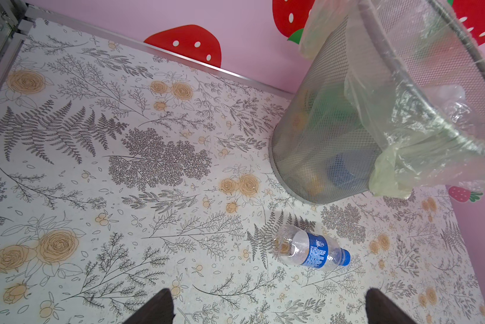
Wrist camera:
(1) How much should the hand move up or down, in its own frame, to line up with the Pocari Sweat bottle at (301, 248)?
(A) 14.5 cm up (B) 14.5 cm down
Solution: B
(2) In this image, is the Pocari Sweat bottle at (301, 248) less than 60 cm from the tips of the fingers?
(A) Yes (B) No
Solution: A
